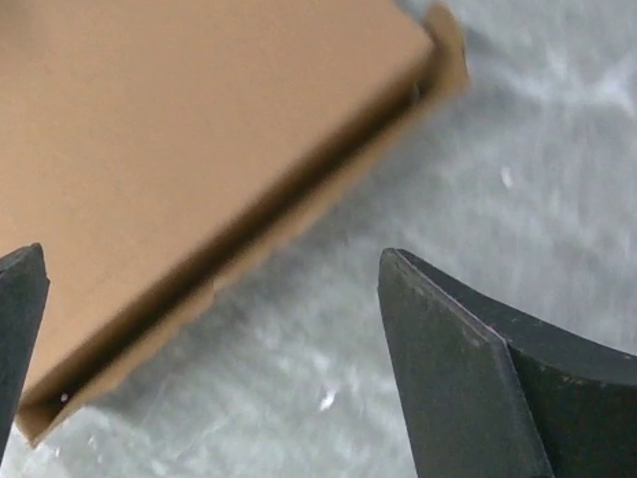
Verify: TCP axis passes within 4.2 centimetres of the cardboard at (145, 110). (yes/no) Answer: No.
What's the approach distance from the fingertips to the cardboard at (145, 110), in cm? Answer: Close to 13.3 centimetres.
